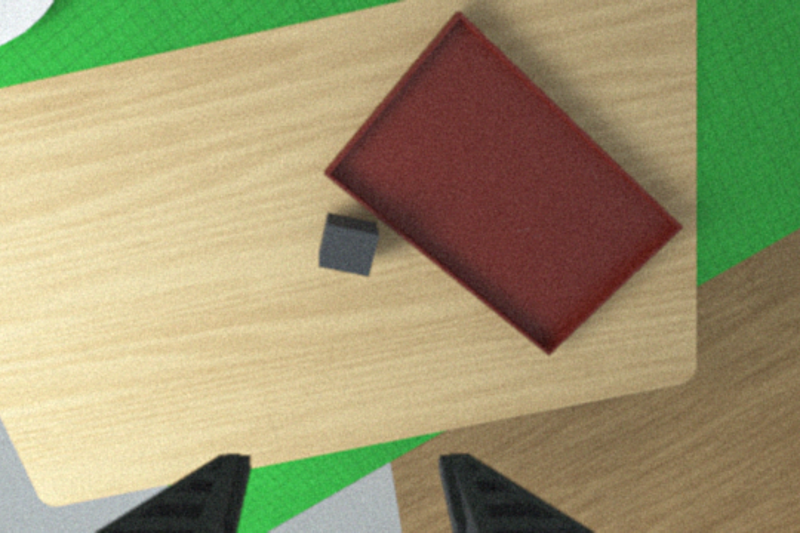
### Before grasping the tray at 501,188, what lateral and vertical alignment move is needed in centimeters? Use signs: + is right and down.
(9.8, -0.6)

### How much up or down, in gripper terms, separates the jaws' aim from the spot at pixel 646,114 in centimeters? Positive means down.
-5.1

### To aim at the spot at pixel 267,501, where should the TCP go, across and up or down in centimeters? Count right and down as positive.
(-6.0, 23.7)

